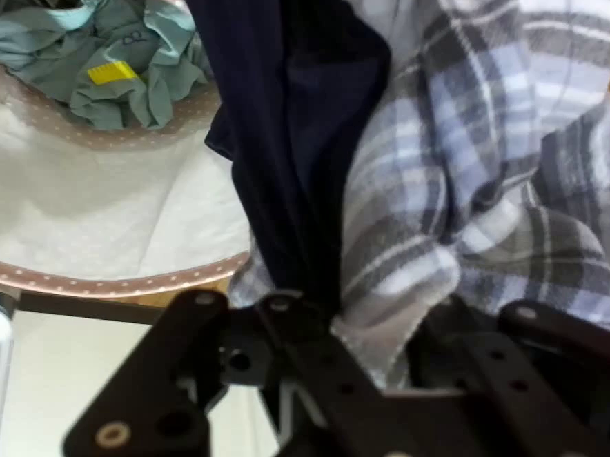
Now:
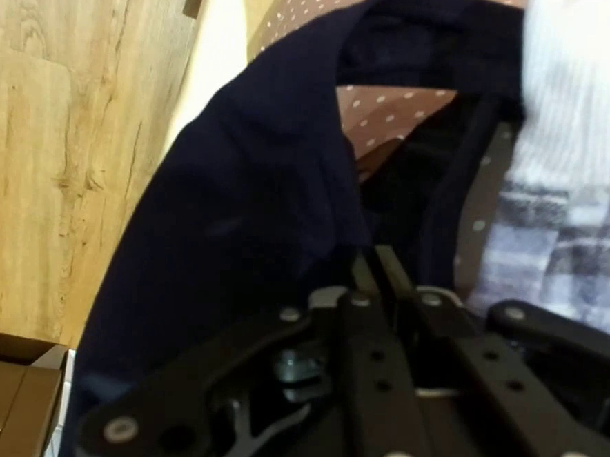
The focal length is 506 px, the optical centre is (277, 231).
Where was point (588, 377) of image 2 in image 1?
on the gripper
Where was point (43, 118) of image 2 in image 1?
out of view
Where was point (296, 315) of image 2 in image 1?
on the gripper
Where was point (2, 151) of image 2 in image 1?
out of view
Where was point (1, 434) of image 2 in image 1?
out of view
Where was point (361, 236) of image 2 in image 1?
moved
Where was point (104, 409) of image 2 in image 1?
on the gripper
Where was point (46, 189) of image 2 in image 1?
out of view
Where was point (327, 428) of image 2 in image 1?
on the gripper
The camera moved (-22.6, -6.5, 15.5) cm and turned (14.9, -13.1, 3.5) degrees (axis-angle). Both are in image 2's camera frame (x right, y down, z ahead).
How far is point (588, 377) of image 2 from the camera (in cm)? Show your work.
Same point in image 1: it moves with the camera, so can't triangulate
Depth ≈ 10.8 cm
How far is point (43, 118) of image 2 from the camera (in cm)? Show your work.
Same point in image 1: out of view, so can't triangulate
Depth ≈ 116.5 cm
